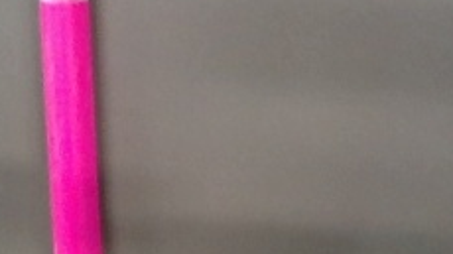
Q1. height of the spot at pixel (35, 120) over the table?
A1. around 0.0 in

